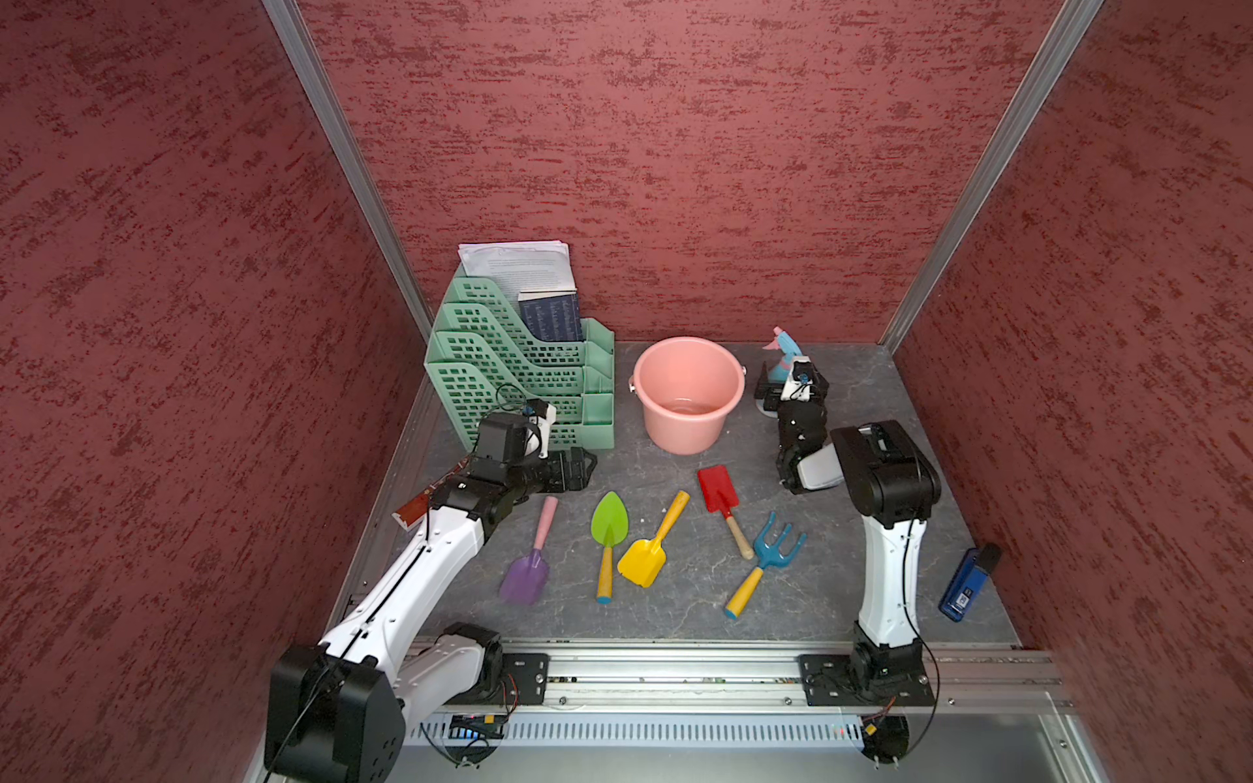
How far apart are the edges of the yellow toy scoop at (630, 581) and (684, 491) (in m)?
0.195
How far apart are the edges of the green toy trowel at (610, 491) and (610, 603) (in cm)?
21.1
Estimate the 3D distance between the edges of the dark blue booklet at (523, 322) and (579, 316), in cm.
12.9
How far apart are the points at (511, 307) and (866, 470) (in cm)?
76.8
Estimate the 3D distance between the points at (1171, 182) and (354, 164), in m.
1.252
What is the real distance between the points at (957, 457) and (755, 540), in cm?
49.1
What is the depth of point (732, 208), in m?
0.968
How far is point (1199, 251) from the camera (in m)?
0.573
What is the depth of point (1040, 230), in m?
0.802
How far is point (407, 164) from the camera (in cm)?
90.5
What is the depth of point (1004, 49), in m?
0.764
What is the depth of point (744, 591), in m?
0.833
